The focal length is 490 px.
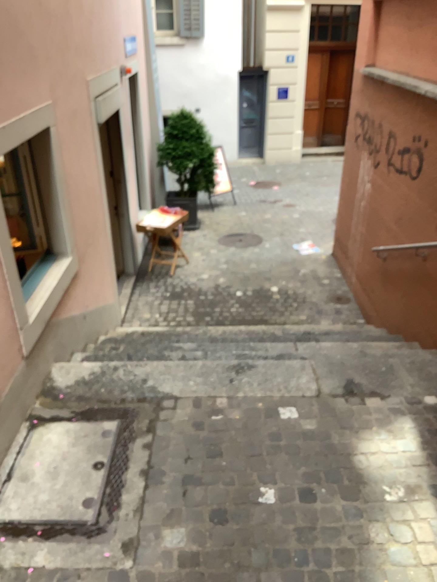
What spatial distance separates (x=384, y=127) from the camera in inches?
178

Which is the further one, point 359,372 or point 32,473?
point 359,372

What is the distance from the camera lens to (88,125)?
14.1ft

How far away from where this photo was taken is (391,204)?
14.6 feet

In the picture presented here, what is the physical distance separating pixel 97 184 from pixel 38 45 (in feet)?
4.81

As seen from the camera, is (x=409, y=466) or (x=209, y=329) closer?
(x=409, y=466)

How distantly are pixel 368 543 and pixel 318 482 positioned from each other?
14.3 inches

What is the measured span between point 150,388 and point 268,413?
76 cm

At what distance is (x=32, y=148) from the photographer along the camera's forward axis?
10.9 feet

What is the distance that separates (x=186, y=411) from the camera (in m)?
2.89

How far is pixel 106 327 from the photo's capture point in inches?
184

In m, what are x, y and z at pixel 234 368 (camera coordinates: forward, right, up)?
(3.31, 0.11, -0.56)

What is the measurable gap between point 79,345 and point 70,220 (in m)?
1.04

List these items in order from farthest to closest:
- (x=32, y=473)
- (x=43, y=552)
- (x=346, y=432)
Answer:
1. (x=346, y=432)
2. (x=32, y=473)
3. (x=43, y=552)

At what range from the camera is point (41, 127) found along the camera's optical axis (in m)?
3.08

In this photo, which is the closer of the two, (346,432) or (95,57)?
(346,432)

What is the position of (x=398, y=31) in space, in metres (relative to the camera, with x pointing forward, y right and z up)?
(4.43, 1.63, 2.28)

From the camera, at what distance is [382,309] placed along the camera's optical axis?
4660 millimetres

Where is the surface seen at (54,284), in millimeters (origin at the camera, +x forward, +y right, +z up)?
(3377, -1121, 3)

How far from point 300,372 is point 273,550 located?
132cm

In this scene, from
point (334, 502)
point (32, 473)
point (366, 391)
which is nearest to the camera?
point (334, 502)

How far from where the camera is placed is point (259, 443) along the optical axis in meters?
2.64

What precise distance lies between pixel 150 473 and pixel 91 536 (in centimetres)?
42
